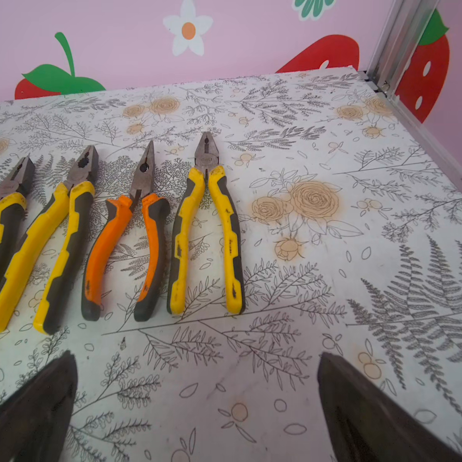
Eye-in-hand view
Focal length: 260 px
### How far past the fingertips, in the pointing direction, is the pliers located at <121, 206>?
13.5 centimeters.

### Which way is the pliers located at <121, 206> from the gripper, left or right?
Left.

